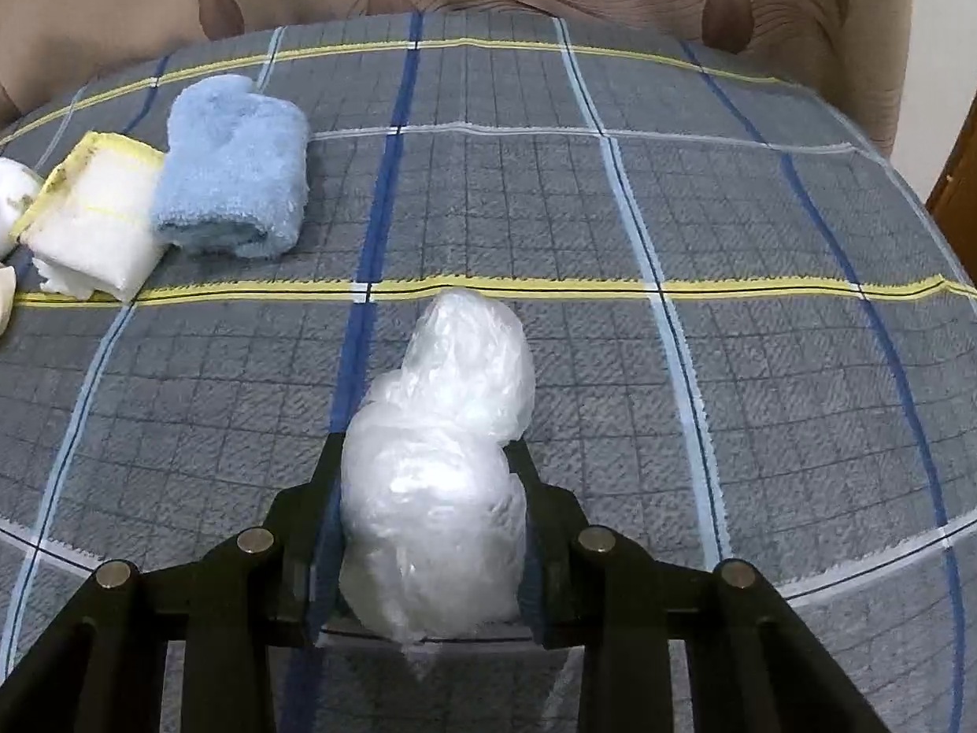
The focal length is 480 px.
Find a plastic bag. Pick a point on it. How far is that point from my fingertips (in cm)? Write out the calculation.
Where the fingertips would meet: pixel (429, 457), depth ≈ 12.9 cm
Plastic bag: pixel (430, 491), depth ≈ 8.9 cm
Forward = object depth − fingertip depth = 8.9 − 12.9 = -4.0 cm
Right of the fingertips ≈ 0.0 cm
Down from the fingertips ≈ -0.4 cm
Total distance = √(forward² + right² + down²) = √((-4.0)² + 0.0² + (-0.4)²) = 4.0 cm
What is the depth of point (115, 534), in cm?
11.7
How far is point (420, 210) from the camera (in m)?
0.194
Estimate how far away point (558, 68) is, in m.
0.271
